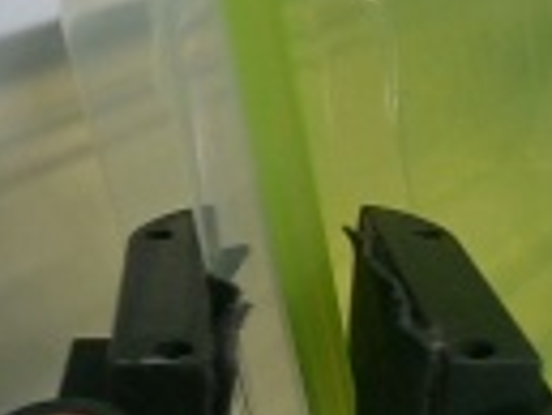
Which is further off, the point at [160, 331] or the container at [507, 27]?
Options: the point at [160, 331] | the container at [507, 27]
the container at [507, 27]
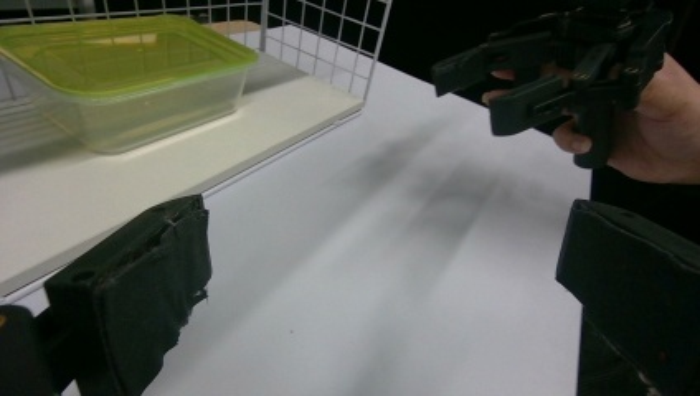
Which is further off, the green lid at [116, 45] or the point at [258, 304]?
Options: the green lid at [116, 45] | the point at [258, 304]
the green lid at [116, 45]
